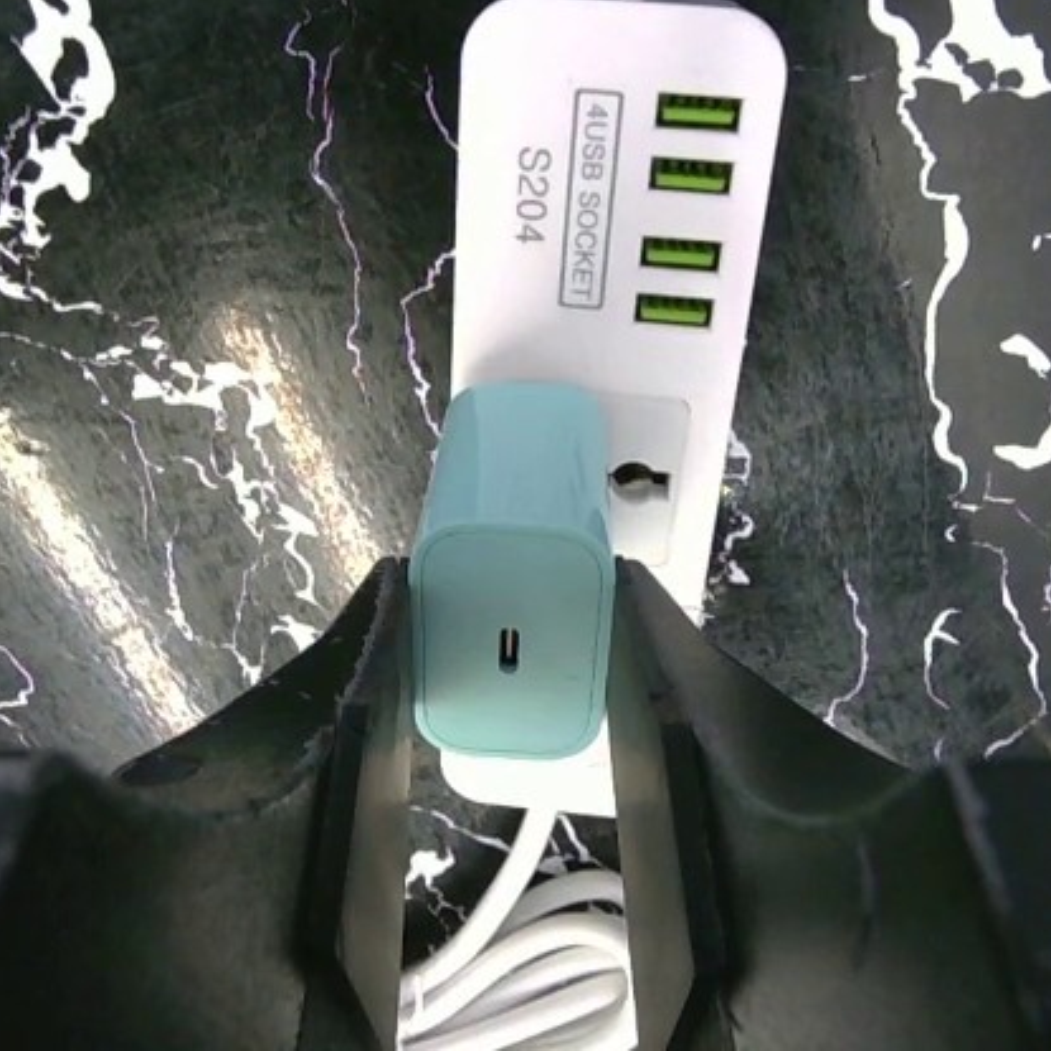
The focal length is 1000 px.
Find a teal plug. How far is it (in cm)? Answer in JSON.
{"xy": [512, 581], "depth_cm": 13.2}
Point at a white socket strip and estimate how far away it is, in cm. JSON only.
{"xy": [609, 112], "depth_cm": 14.6}
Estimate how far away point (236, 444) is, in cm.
21.4
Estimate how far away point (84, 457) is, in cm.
21.9
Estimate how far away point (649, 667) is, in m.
0.108
